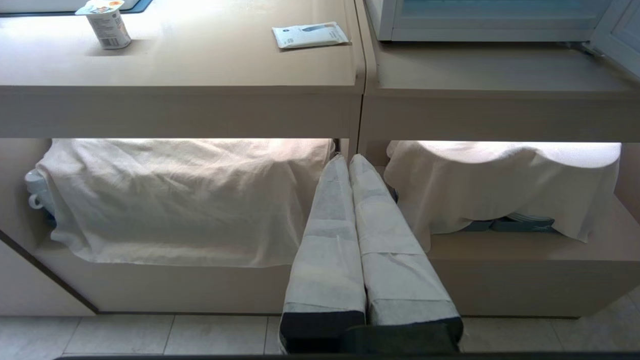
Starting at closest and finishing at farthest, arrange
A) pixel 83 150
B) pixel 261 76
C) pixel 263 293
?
pixel 261 76 → pixel 83 150 → pixel 263 293

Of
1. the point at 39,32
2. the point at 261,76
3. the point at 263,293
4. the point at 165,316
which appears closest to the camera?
the point at 261,76

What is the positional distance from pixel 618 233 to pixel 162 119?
1.15 m

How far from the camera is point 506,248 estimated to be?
862mm

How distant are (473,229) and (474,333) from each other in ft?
1.43

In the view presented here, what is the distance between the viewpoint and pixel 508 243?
871mm

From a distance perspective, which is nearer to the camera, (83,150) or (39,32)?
(39,32)

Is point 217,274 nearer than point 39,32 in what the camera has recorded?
No

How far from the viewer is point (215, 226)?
83.6 cm

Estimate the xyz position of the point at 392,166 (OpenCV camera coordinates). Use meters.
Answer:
(0.187, -0.034, 0.847)

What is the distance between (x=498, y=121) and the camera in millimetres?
524

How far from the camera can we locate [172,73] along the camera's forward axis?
0.50 m

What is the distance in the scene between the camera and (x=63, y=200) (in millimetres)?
823

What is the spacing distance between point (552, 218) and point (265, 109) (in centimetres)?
77.4

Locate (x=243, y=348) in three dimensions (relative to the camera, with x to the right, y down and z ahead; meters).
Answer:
(-0.249, 0.545, 1.060)

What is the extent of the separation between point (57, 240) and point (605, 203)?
4.559 feet

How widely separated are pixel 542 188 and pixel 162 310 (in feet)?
3.86

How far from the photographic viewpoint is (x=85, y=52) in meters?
0.56

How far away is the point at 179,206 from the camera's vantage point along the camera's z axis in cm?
81.9

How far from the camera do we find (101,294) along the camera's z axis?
101.0 centimetres

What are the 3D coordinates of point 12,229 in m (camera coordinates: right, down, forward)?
(-0.741, 0.121, 0.794)

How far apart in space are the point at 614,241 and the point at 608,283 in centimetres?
13.8

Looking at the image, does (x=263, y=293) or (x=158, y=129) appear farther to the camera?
(x=263, y=293)
